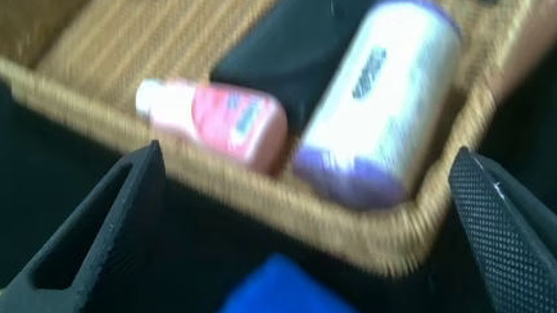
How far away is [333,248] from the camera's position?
24.7cm

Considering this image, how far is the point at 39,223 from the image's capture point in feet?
1.033

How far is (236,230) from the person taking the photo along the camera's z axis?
27.7 cm

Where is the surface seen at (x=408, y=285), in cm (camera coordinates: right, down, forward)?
(7.4, 7.4, 23.4)

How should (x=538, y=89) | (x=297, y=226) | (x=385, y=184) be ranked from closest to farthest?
(x=385, y=184)
(x=297, y=226)
(x=538, y=89)

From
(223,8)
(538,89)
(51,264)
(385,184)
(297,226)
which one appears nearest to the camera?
(51,264)

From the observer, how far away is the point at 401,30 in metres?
0.239

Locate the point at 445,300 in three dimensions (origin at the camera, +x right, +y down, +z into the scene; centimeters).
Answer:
(9.2, 8.0, 22.5)

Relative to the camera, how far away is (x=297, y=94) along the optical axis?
27.8 cm

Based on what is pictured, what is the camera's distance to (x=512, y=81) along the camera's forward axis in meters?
0.205

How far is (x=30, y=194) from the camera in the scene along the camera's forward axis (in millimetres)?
330

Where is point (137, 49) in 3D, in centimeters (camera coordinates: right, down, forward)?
(-12.9, -9.8, 38.7)

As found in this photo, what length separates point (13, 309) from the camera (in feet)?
0.241

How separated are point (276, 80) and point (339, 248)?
4.66 inches

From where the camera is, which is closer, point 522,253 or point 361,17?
point 522,253

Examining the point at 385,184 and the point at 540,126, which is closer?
the point at 385,184

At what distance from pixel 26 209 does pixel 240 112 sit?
0.642 feet

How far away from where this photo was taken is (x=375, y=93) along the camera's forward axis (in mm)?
226

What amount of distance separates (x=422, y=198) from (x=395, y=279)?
68mm

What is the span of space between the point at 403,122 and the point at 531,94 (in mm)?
117

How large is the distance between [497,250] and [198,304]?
0.668 feet

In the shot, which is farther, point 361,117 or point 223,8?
point 223,8

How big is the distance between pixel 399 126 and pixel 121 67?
27.1 cm
